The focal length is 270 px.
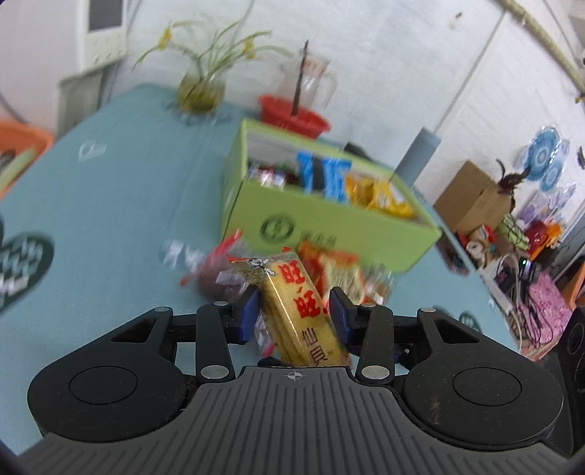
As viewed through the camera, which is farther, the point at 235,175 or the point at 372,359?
the point at 235,175

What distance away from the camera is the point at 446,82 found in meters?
0.68

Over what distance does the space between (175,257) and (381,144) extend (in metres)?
0.75

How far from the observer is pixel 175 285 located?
0.23m

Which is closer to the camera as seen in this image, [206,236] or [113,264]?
[113,264]

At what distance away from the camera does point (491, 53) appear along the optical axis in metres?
0.59

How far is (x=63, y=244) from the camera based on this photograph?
0.635 feet

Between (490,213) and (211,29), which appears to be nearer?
(211,29)

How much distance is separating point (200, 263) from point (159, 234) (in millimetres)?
57

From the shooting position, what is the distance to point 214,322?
0.278 feet

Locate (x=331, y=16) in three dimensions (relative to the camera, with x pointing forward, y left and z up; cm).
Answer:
(53.9, -8.4, 54.6)

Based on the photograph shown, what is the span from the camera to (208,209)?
32.9 cm

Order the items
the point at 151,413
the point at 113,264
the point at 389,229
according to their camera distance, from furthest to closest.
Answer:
1. the point at 389,229
2. the point at 113,264
3. the point at 151,413

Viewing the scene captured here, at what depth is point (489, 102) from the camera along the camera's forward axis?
0.73 m

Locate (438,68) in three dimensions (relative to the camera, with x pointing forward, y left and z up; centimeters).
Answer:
(65.1, -43.3, 49.3)

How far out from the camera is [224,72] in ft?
1.71

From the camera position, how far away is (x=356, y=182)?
0.37 metres

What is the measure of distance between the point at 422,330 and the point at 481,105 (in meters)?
1.01

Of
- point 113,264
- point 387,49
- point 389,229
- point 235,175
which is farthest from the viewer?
point 387,49

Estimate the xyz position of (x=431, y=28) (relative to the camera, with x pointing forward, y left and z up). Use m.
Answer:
(0.562, -0.390, 0.585)

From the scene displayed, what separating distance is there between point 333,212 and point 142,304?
208 millimetres

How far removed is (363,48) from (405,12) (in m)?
0.18

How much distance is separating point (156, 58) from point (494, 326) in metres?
1.01
